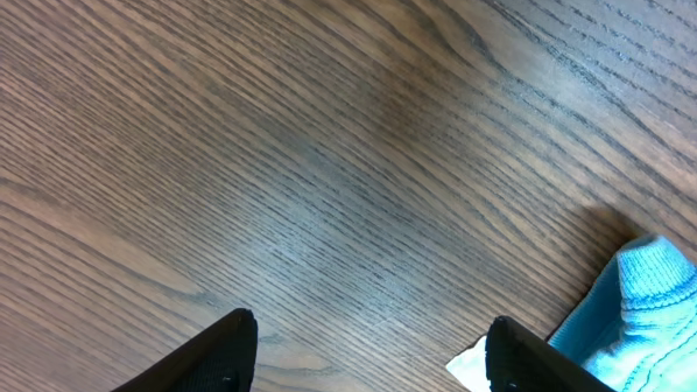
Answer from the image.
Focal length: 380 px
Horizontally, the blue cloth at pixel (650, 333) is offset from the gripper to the right.
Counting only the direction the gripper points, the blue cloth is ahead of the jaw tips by 1 in.
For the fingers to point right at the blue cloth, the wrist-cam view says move down.
